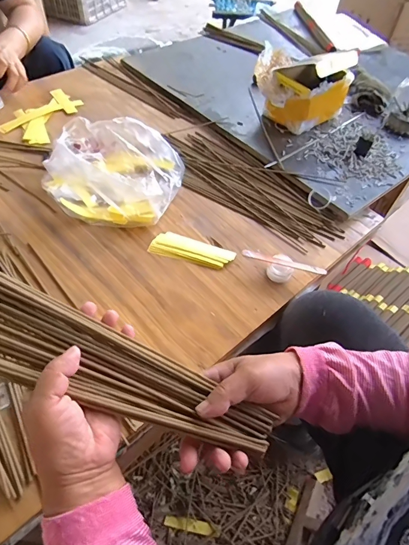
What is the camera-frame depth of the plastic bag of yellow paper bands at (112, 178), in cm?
60.0
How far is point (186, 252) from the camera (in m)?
0.556
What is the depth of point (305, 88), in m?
0.692
